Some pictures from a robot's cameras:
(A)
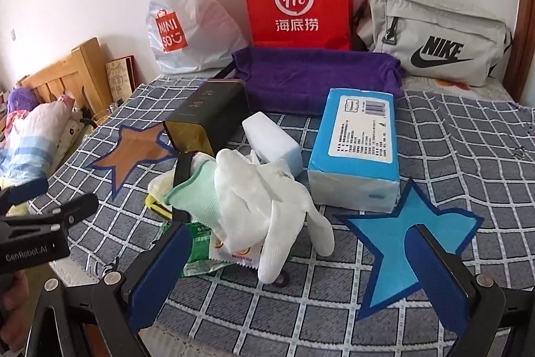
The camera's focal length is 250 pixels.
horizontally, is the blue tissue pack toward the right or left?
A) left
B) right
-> B
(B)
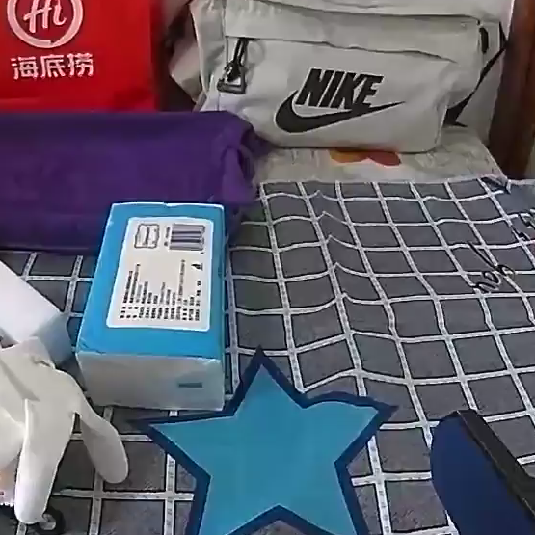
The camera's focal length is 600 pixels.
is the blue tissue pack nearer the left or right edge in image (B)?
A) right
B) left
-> B
